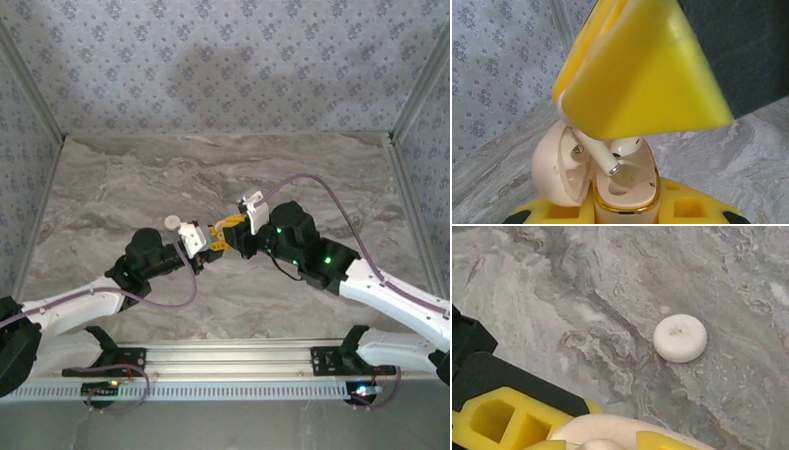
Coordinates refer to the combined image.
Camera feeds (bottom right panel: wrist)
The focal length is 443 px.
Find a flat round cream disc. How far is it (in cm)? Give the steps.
Location: (681, 338)
Endpoints: (652, 339), (707, 339)
Apparent size = 707 - 652 = 55 px
True size ≈ 4.9 cm
Depth = focal length · true size / apparent size = 443 · 4.9 / 55 = 39.5 cm
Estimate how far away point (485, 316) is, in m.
0.51
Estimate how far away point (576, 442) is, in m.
0.10
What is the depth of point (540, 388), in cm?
12.6
